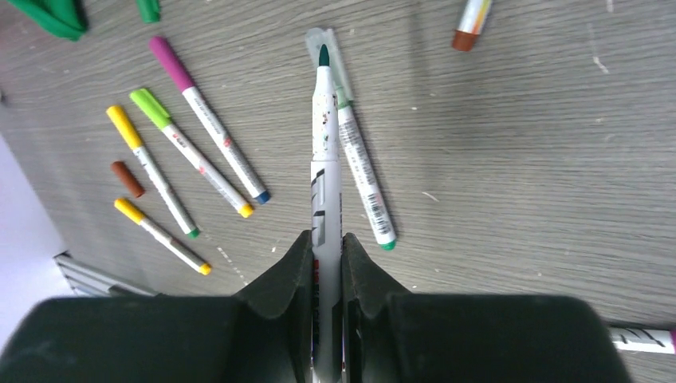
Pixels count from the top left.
### Estimate how far from the lens point (428,238) is. No need to be exact. Reply in plain English.
Looks like 21 cm.

### Which has the lower depth value, point (398,91) or point (328,142)? Reply in plain English.
That would be point (328,142).

### Tell me if point (267,305) is farther away than point (384,88).
No

### From this vantage point, how far off is point (484,90)? No need to be exact. Reply in plain English.
16 cm, roughly.

### please estimate depth for point (367,168)
No need to be exact. Reply in plain English.
I'd say 20 cm.

